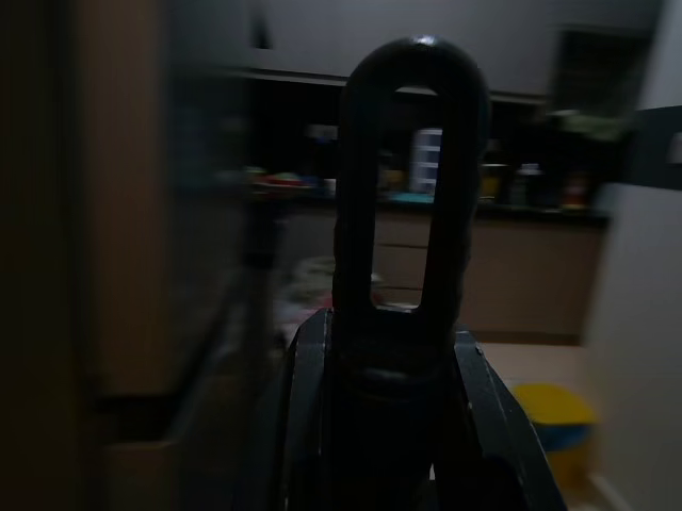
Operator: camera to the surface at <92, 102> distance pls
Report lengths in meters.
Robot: 0.253 meters
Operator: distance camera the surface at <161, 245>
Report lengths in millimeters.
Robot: 284 millimeters
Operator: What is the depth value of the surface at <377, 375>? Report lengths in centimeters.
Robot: 7.4 centimeters
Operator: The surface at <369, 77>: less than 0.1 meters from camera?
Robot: yes
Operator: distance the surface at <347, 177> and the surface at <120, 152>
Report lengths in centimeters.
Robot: 24.3 centimeters
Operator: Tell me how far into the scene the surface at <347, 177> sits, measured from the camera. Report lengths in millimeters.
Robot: 70 millimeters
